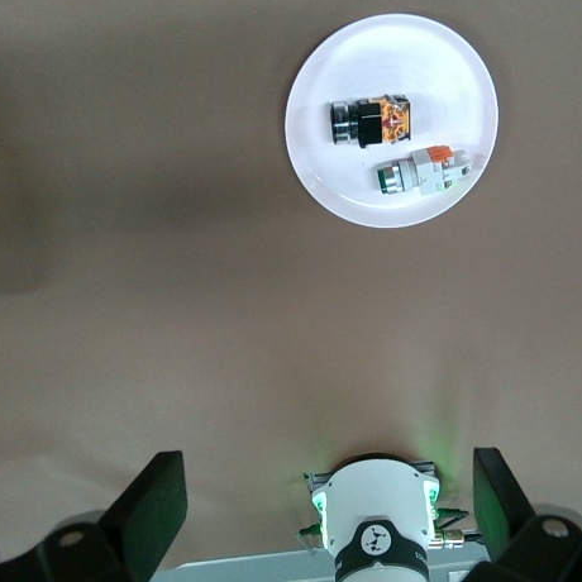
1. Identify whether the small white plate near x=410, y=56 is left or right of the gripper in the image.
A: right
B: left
A
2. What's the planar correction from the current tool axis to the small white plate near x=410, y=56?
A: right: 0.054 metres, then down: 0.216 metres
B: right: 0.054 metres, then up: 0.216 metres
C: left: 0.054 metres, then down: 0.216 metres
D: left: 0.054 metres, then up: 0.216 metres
B
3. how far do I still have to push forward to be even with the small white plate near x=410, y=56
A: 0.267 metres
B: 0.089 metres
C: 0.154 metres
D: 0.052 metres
A
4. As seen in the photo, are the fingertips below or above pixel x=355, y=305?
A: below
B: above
A
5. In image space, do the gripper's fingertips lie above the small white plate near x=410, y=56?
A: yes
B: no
B
